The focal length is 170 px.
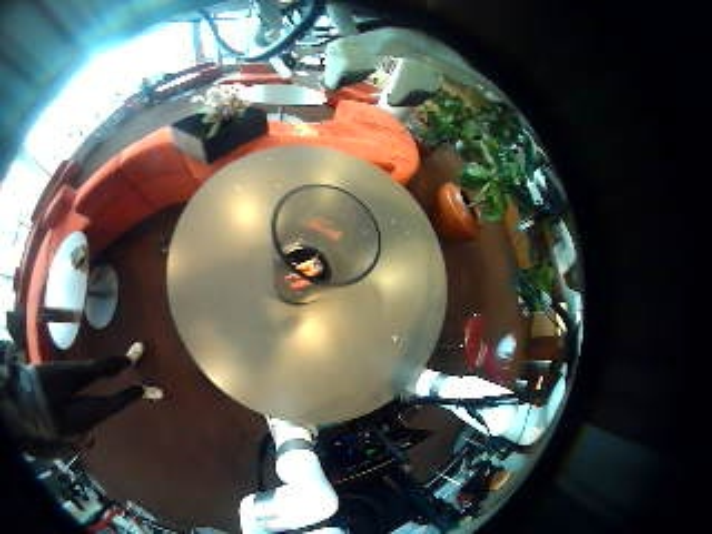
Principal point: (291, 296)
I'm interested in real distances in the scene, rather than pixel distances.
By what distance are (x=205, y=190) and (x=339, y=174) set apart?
435 millimetres

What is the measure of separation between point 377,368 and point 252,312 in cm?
36.3

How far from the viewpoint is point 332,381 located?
0.385m

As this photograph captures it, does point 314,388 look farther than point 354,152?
No

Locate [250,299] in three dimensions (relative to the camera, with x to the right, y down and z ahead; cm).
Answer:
(-9.2, 0.7, 39.2)

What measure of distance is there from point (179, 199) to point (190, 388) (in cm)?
151.9

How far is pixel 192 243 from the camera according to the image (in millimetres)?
394

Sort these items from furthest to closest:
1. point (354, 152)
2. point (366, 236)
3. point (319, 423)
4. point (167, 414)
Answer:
point (167, 414) → point (354, 152) → point (319, 423) → point (366, 236)

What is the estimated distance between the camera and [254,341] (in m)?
0.380

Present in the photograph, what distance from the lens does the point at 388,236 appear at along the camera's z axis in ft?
1.496

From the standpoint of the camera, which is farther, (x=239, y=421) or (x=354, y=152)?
(x=239, y=421)

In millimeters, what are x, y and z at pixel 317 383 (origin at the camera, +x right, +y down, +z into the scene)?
(70, 217, 381)

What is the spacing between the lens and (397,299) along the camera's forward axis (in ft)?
1.411

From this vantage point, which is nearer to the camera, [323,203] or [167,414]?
[323,203]

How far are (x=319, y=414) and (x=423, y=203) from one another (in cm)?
234.7

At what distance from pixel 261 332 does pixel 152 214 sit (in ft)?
5.483

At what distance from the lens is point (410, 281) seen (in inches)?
17.44

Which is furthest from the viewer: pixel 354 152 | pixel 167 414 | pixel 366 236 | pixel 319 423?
pixel 167 414

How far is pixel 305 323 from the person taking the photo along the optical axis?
15.65 inches

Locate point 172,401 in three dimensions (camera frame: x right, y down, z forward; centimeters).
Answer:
(-93.1, 84.5, 101.4)

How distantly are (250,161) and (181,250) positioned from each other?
1.199ft

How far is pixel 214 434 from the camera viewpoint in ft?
3.312

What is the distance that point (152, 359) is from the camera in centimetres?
104.5
